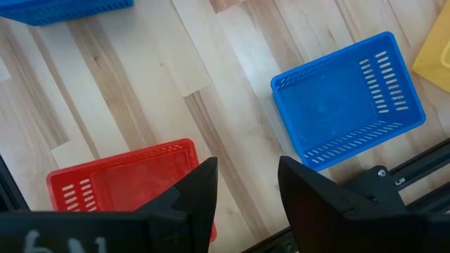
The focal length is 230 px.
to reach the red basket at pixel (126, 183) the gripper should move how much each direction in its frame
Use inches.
5.6 inches left / 4.5 inches down / 6.0 inches forward
